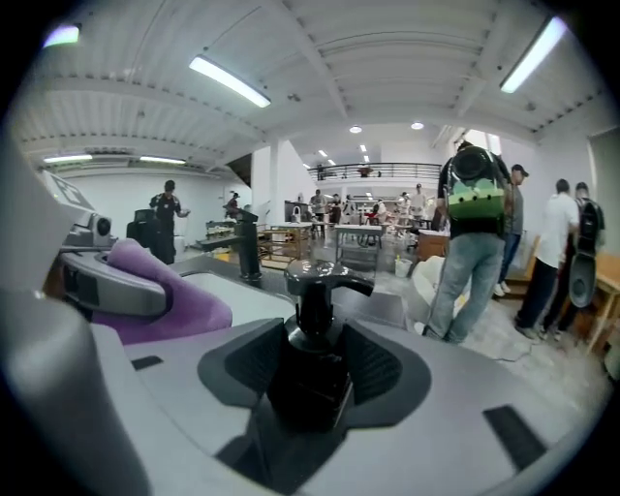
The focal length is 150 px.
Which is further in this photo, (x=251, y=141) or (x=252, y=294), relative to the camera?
(x=251, y=141)

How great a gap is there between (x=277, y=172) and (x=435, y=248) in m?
3.159

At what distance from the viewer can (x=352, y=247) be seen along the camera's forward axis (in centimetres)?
256.4

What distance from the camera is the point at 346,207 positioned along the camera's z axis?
12.092 feet

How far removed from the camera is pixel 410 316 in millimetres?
1222

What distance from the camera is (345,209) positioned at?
3715 mm

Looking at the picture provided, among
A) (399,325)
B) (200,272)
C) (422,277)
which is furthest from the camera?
(422,277)

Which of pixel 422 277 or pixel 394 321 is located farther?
pixel 422 277

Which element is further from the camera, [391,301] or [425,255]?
[425,255]

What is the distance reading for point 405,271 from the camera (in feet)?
6.825

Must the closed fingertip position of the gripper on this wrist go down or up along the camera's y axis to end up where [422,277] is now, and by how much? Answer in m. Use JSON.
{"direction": "down", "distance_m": 0.224}

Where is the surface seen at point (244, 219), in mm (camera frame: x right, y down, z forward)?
(-187, -80, 372)

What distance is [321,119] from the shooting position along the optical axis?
7.386 feet

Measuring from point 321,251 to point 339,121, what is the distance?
2.523 metres

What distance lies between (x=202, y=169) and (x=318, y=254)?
4893 millimetres

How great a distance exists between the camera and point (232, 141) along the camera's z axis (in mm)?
2985

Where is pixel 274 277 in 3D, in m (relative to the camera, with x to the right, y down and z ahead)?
(-0.112, 0.083, 0.409)

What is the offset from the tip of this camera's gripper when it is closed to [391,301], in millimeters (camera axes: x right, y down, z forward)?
(171, 58, 170)

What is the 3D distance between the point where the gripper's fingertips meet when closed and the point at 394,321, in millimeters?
201

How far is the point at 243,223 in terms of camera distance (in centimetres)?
37.2

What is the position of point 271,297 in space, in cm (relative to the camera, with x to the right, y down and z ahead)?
(-9.5, 11.2, 31.9)

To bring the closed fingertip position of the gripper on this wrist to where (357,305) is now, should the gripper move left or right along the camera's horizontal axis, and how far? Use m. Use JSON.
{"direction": "right", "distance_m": 0.096}

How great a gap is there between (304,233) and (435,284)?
2.306m

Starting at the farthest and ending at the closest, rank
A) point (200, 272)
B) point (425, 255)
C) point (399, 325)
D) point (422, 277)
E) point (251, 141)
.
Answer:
point (251, 141) > point (425, 255) > point (422, 277) > point (200, 272) > point (399, 325)

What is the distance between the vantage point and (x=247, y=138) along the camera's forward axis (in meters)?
2.913

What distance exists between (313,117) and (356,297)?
331.1 centimetres

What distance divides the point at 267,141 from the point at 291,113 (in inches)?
34.76
